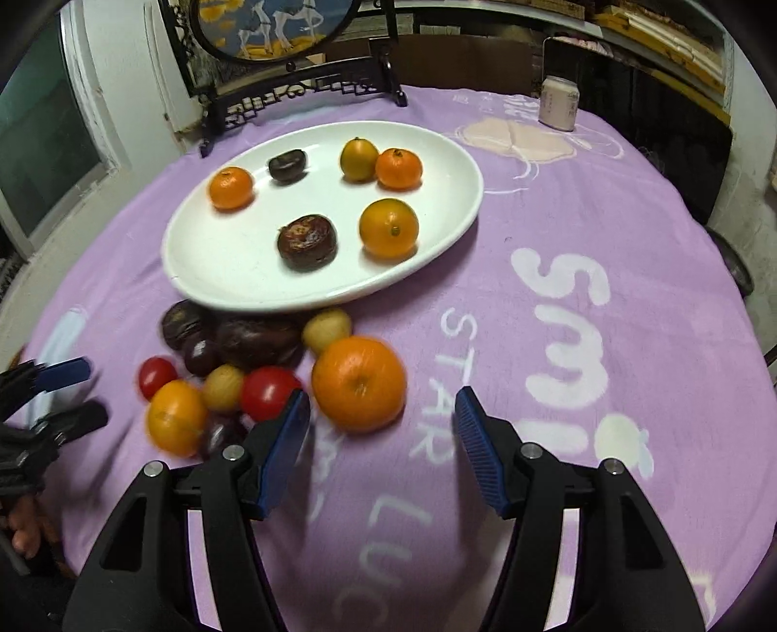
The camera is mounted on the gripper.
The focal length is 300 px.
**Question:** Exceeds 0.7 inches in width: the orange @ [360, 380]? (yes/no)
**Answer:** yes

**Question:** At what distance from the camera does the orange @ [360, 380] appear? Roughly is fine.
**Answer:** 4 inches

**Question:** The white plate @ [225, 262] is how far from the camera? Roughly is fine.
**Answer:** 8 inches

